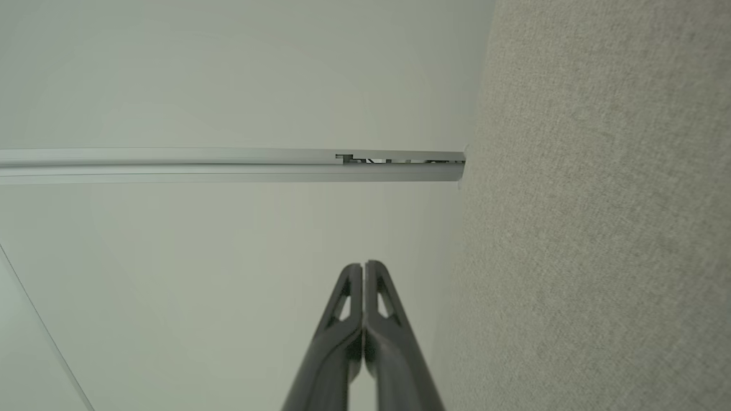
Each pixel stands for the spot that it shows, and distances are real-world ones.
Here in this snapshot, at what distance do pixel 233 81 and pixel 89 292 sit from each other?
0.58m

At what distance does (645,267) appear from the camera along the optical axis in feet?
0.51

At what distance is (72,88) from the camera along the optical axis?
636 millimetres

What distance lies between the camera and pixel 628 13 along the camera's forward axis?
0.596 ft

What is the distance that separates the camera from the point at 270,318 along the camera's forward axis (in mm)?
851

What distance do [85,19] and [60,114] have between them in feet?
0.58

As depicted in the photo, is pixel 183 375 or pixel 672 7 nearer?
pixel 672 7

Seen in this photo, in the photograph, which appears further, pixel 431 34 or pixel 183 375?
pixel 183 375

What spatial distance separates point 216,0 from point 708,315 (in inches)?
28.84

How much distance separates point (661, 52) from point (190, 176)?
2.421 ft

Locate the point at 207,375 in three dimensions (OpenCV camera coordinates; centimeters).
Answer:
(-42.2, 45.2, 89.5)

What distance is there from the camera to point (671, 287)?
5.56 inches

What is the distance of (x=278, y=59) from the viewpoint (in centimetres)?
65.7

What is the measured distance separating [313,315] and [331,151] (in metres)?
0.41

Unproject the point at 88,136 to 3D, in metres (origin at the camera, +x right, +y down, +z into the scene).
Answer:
(-0.515, -0.128, 0.655)

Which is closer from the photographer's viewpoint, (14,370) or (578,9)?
(578,9)

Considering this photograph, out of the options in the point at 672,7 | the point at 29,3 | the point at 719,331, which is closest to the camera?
the point at 719,331

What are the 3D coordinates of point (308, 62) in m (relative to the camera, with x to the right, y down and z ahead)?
(-0.102, -0.253, 0.661)

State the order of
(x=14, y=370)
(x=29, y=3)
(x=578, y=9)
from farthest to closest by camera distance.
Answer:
(x=14, y=370), (x=29, y=3), (x=578, y=9)

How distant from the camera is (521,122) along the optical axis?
28.7cm

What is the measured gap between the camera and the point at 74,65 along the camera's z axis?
24.48 inches

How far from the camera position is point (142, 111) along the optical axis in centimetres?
67.5

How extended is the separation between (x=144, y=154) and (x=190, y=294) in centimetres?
33.7
